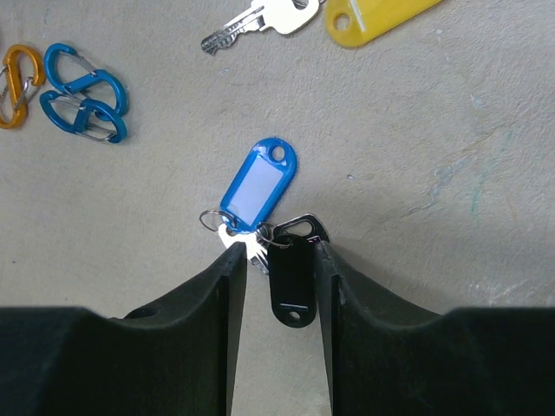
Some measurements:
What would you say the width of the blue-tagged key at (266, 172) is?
22mm

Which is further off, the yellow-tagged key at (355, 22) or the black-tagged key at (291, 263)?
The black-tagged key

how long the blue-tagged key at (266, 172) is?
48mm

